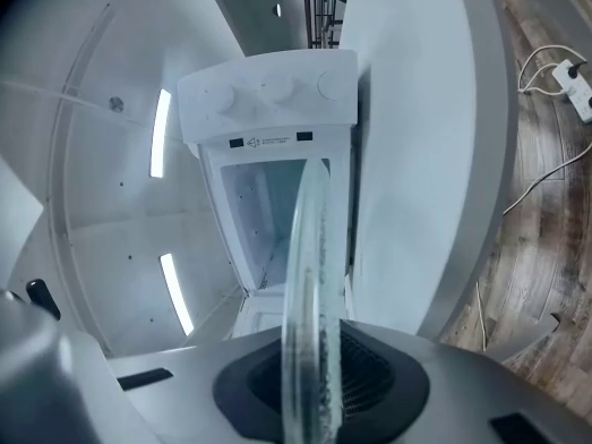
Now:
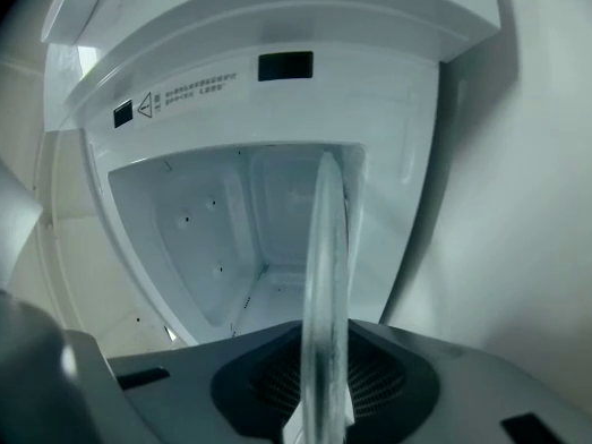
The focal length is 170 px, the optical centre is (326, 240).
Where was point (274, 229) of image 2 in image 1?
[287, 208]
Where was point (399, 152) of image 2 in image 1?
[339, 159]
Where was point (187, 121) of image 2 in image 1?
[272, 150]
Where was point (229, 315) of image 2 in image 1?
[262, 262]
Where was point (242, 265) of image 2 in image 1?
[267, 233]
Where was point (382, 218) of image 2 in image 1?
[337, 180]
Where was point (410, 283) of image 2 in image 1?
[359, 211]
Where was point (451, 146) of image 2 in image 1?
[362, 152]
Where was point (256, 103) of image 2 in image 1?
[296, 147]
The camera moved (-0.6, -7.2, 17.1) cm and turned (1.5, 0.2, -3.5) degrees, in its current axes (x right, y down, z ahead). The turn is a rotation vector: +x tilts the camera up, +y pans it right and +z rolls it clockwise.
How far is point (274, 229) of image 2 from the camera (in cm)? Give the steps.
In image 1: (287, 208)
Lens distortion: small
Without the rotation = (287, 208) rotated by (-1.5, -0.2, 3.5) degrees = (288, 210)
Disparity in y = 210 − 229 = -19 px
Pixels from centre = 210 − 240 = -30 px
Depth = (focal length × move down − pixels from centre × move ahead) / disparity = (170 × (-7.2) − (-30) × 17.1) / (-19) = (-1224 − (-513)) / (-19) = -711 / (-19) = 37.4 cm
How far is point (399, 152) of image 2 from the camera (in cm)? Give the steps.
In image 1: (339, 159)
Lens distortion: too large to triangulate
Estimated depth ≈ 6.7 cm
